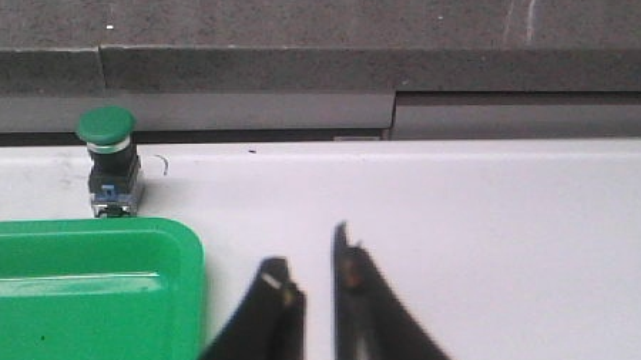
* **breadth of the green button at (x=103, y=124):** 36 millimetres
